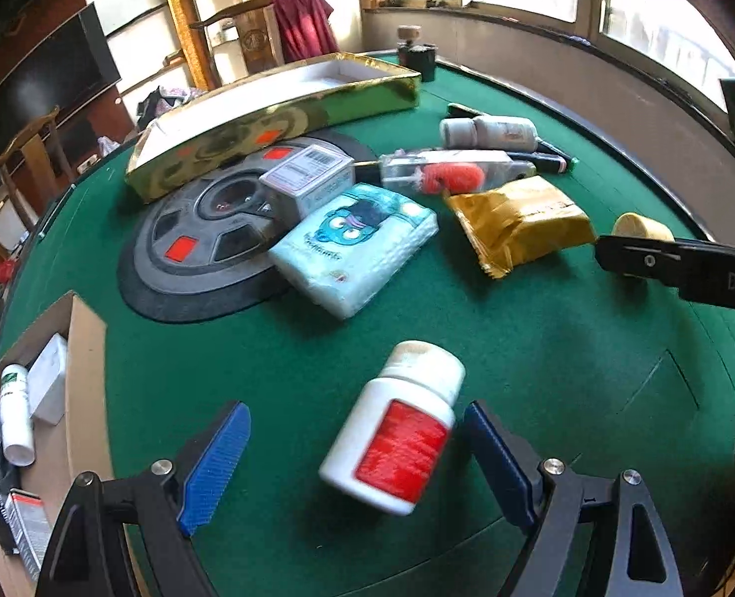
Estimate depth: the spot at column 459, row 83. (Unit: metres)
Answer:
0.357 metres
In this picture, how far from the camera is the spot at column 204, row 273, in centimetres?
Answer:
17.0 centimetres
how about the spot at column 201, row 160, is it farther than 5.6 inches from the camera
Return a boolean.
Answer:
true
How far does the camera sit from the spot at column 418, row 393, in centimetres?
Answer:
8.9 centimetres
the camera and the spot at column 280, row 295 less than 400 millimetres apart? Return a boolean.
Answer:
true
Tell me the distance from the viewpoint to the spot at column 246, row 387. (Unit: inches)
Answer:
5.0 inches
